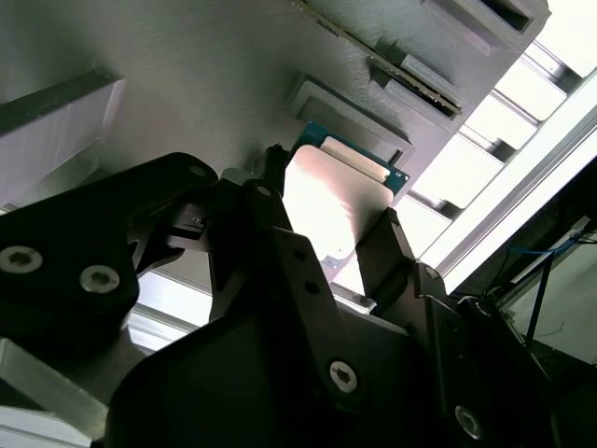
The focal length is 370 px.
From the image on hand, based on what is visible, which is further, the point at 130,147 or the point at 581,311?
the point at 581,311

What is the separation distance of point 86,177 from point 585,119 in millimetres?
244

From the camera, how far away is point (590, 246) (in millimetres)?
1017

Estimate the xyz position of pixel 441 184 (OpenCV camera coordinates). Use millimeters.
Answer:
(75, -20, 192)

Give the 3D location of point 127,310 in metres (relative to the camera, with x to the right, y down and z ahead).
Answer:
(-0.030, 0.016, 0.065)

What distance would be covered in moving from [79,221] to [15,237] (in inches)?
0.46

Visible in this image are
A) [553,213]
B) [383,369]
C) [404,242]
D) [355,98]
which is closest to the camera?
[383,369]

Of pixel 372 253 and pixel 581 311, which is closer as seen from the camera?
pixel 372 253

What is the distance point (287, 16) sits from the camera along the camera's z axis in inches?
5.74

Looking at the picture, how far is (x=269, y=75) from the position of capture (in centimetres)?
15.8

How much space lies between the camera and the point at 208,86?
0.160 m

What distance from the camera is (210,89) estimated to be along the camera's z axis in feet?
0.528

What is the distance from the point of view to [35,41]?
0.151 metres

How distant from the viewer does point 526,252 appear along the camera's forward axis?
44.78 inches

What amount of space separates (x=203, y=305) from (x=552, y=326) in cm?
134.0

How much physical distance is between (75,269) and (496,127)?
0.601 ft

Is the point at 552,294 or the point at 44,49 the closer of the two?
the point at 44,49

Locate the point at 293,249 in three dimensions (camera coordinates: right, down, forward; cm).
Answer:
(-0.1, 0.7, 9.0)

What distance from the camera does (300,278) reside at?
81 millimetres

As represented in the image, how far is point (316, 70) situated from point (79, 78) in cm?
9.6

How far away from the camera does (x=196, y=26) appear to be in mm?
148

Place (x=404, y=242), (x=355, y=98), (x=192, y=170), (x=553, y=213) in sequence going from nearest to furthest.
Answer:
(x=192, y=170) < (x=404, y=242) < (x=355, y=98) < (x=553, y=213)

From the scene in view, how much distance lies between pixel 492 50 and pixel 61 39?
0.586ft
